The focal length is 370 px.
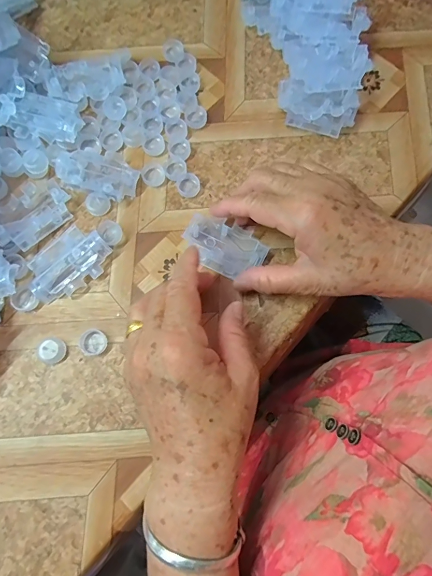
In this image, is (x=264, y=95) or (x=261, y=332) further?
(x=264, y=95)

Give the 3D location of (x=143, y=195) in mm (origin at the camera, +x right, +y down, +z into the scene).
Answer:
(-65, -83, 326)

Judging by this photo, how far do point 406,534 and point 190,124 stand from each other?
34.2 centimetres

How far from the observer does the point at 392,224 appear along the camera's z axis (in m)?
0.26

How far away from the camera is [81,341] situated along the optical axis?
0.29 meters

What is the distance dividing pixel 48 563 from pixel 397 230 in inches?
13.28

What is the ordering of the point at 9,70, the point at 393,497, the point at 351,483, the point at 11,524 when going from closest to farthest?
the point at 393,497 < the point at 351,483 < the point at 11,524 < the point at 9,70

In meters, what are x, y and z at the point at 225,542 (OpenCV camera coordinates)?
(0.005, 0.143, 0.206)

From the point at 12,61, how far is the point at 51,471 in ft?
1.11

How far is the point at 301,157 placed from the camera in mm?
335

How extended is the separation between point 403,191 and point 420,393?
17.9cm

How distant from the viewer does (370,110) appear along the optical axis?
1.147 ft

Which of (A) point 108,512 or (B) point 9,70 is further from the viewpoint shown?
(B) point 9,70

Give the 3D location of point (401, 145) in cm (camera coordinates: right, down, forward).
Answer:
(17.2, -13.3, 34.0)

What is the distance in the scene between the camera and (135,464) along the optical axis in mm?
273

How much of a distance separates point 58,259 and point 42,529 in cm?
19.9

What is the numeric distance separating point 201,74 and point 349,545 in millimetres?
393

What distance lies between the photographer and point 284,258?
311 mm

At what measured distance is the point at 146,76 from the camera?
351 millimetres

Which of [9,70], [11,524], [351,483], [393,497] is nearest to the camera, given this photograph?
[393,497]

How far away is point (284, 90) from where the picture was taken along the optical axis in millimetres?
323

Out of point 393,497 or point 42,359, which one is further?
point 42,359

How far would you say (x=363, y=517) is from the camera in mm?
207
